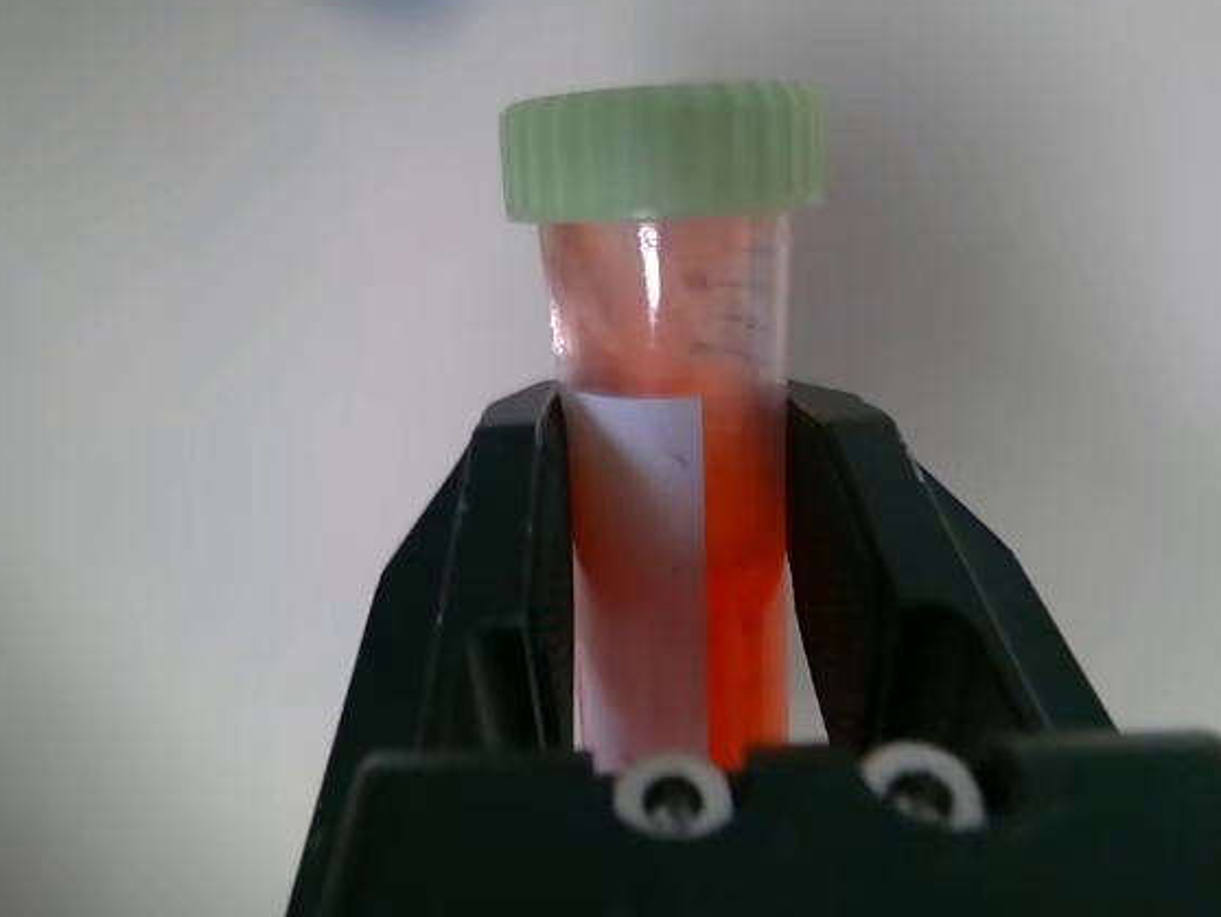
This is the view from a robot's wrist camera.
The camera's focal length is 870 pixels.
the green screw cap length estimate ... 3.2 centimeters
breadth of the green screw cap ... 1.1 centimeters
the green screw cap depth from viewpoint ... 7.8 centimeters
